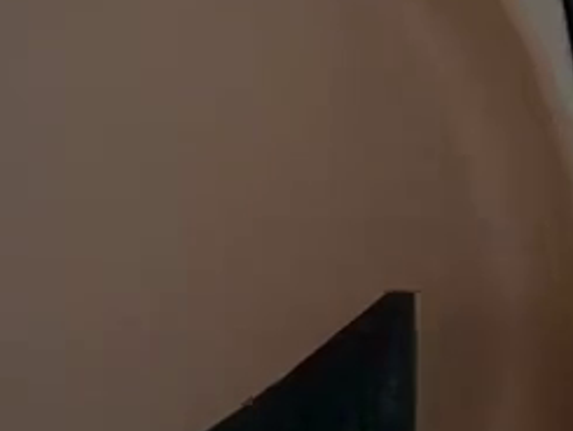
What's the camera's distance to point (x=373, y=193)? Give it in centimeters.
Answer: 11.8 centimeters
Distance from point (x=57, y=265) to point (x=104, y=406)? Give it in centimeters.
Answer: 2.3 centimeters
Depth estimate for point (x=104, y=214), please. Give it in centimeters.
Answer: 12.4 centimeters
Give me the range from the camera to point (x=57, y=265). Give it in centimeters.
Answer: 12.4 centimeters
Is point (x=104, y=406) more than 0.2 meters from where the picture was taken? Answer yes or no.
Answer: no
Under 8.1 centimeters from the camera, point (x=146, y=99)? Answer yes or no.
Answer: no
